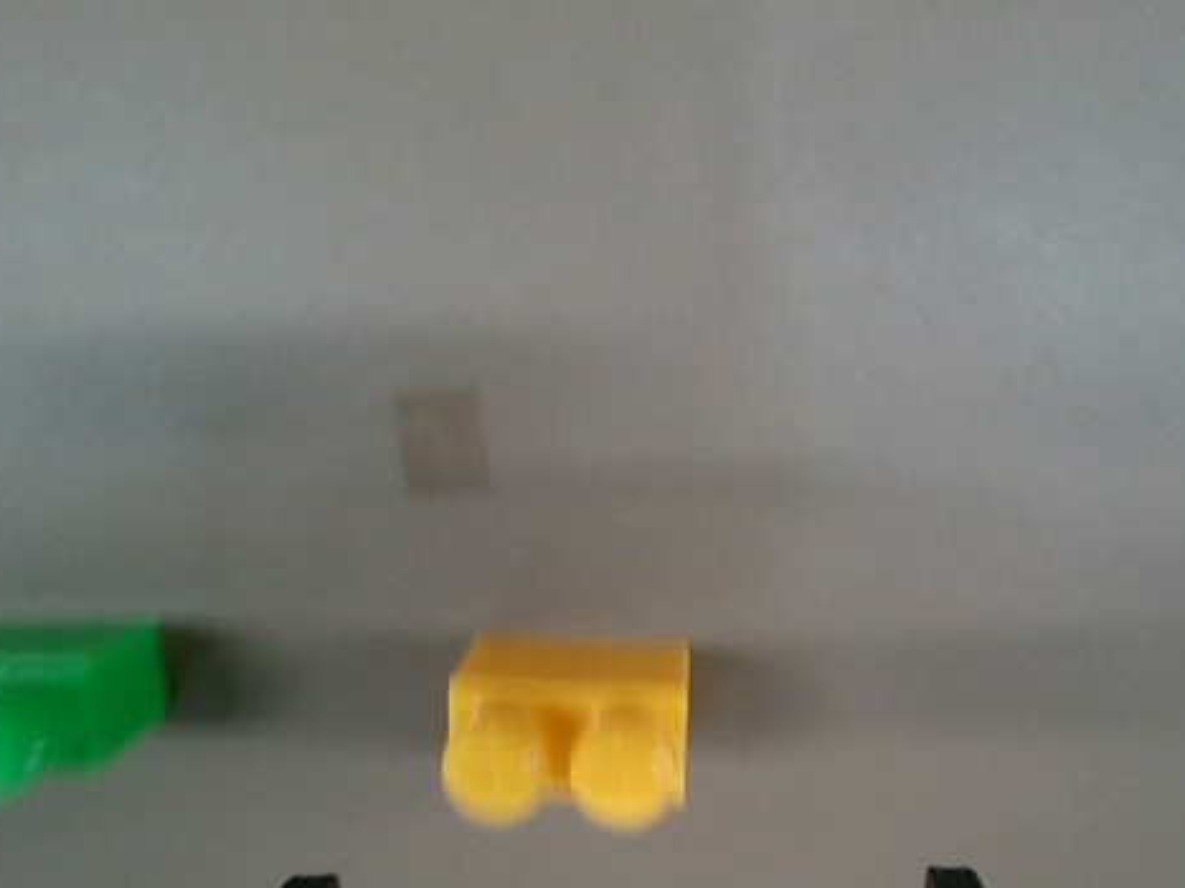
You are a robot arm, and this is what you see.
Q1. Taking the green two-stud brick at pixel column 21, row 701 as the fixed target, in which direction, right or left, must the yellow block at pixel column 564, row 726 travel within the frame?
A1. left

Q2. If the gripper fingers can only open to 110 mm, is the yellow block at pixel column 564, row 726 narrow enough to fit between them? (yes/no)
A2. yes

